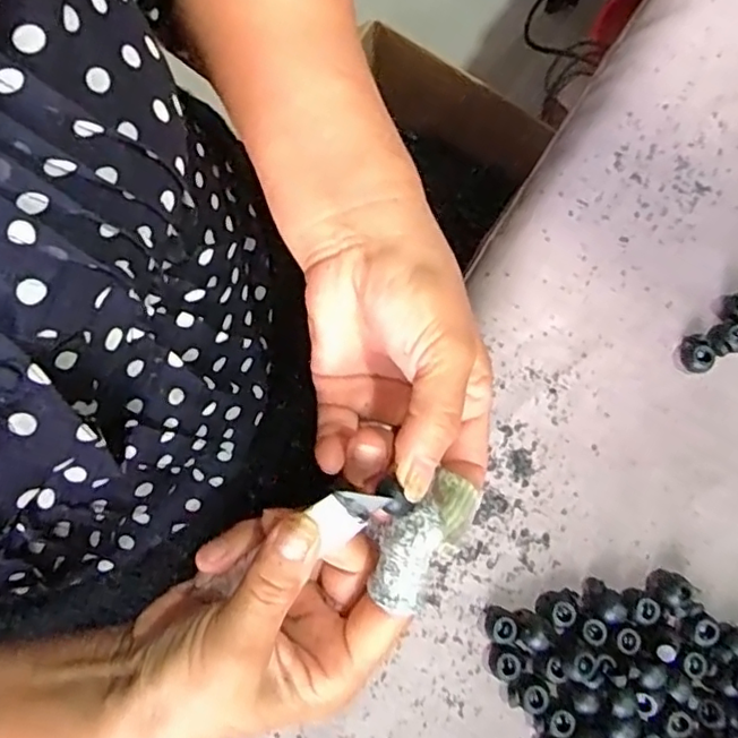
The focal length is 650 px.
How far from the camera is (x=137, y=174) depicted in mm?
221

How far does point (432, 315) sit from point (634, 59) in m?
0.235

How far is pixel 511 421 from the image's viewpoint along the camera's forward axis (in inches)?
13.24

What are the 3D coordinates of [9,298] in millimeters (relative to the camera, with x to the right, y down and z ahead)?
(-109, -22, 199)

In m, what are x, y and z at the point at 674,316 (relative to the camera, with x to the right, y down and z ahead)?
(0.163, -0.028, 0.349)

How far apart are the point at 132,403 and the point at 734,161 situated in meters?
0.343

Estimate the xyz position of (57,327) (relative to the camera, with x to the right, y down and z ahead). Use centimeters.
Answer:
(-9.9, -1.3, 20.7)

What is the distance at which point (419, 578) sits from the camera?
0.251 meters

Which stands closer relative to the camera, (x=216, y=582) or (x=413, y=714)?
(x=216, y=582)

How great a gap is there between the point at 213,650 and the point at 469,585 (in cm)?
13.9

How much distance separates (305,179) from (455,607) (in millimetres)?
214

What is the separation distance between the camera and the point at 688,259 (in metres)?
0.354

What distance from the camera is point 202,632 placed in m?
0.241

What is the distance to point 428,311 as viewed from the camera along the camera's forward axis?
0.809 ft

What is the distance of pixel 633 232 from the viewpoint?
35.5 centimetres

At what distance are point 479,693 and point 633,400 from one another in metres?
0.166

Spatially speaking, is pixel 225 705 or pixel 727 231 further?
pixel 727 231

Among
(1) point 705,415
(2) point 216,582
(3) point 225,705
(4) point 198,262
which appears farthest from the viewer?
(1) point 705,415

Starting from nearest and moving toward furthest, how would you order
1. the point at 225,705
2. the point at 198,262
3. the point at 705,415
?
the point at 225,705
the point at 198,262
the point at 705,415

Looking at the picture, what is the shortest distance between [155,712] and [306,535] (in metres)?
0.087

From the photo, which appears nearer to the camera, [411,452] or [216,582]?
[411,452]

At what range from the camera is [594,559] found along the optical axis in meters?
0.329

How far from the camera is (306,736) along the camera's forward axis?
0.310 metres
